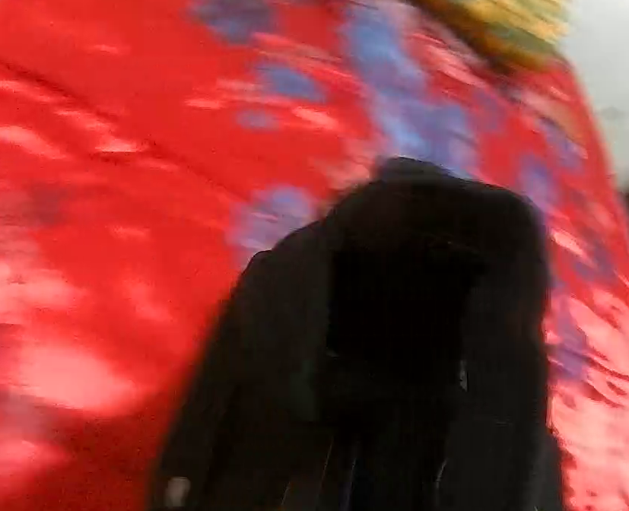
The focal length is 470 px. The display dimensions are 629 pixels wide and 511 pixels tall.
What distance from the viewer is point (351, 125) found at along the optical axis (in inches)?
21.08

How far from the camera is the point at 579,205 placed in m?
0.88

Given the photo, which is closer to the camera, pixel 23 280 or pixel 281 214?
pixel 23 280

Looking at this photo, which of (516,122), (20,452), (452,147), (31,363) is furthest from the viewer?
(516,122)

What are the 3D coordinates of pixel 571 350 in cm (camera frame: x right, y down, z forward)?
(37.9, 13.6, 60.9)

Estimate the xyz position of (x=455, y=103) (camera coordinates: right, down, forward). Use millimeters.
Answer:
(221, -257, 720)

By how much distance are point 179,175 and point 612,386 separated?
28.70 inches

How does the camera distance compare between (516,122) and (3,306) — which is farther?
(516,122)

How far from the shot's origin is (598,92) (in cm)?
271.7

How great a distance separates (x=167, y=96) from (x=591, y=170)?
1076 millimetres

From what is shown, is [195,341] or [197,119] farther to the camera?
[197,119]

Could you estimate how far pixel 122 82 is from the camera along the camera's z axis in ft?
1.26

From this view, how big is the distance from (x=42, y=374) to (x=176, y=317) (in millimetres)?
107

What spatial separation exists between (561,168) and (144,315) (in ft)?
3.02

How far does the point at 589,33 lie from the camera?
6.422 ft

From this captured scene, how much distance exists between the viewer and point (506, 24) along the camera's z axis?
80.9cm

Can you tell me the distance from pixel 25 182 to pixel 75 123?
71 millimetres

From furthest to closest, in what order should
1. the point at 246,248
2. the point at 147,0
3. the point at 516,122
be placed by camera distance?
the point at 516,122, the point at 147,0, the point at 246,248

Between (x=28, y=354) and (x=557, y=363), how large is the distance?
0.61m

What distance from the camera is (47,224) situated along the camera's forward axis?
29.4 cm

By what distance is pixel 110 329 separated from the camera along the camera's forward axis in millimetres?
290

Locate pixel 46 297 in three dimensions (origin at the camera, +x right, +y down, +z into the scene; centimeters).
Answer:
(-17.9, 2.1, 27.3)

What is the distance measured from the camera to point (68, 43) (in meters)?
0.36
